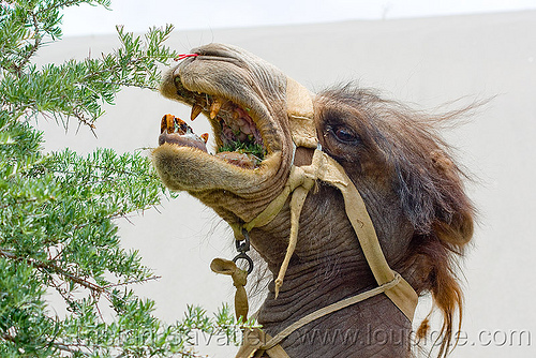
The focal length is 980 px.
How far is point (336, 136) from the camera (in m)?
1.568
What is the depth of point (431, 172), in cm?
159.7
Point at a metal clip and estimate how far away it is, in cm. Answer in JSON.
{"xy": [242, 251], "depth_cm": 150.4}
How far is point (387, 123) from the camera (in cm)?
158.9
